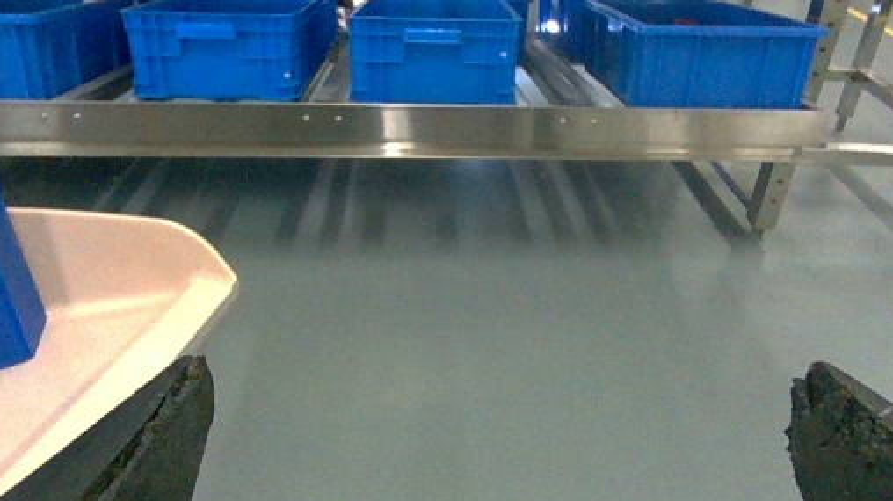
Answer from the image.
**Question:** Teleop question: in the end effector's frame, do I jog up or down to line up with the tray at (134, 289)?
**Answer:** down

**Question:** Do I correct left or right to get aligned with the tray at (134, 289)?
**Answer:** left

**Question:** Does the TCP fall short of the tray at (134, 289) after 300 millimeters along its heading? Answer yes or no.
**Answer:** no

